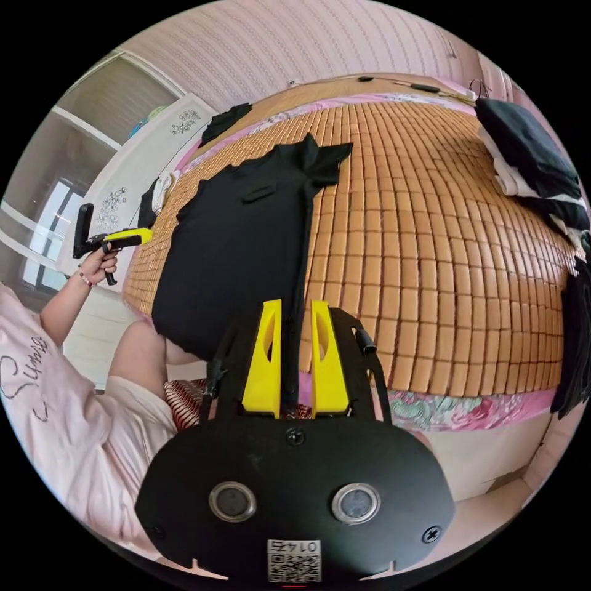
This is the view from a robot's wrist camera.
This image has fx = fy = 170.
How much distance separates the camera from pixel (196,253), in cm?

39.4 cm or so.

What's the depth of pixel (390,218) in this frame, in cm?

It's 22.0 cm away.

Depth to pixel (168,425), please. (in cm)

28.4 cm or so.

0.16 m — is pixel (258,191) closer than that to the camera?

nope

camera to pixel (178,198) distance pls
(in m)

Depth: 0.660 m.

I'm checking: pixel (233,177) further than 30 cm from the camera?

yep

